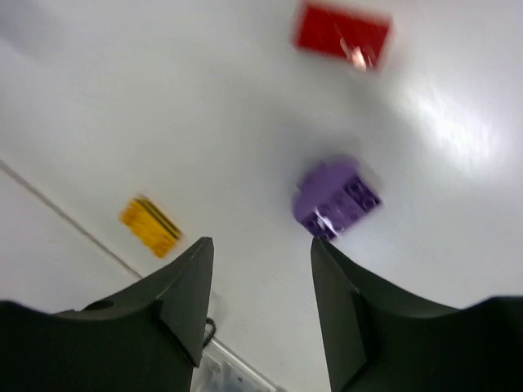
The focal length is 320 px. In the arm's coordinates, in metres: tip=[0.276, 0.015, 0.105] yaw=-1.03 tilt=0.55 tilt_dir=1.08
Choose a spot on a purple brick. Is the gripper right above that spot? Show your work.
Purple brick: pixel (335, 198)
Spot straight below the gripper: (310, 167)
Gap right in the picture ≈ 0.025 m
Gap up in the picture ≈ -0.014 m
Picture right, in the arm's axes = (cos(yaw), sin(yaw)) = (cos(-1.03), sin(-1.03)) = (0.515, -0.857)
Picture up, in the arm's axes = (-sin(yaw), cos(yaw)) = (0.857, 0.515)
Move = gap right × picture right + gap up × picture up = 0.025 × (0.515, -0.857) + (-0.014) × (0.857, 0.515) = (0.001, -0.029) m
New position = tip + move = (0.276, 0.015) + (0.001, -0.029) = (0.277, -0.014) m
Length of the move = √(0.001² + (-0.029)²) = 0.029 m
Lined up (within 0.02 m)? 0.029 ≥ 0.02, so no
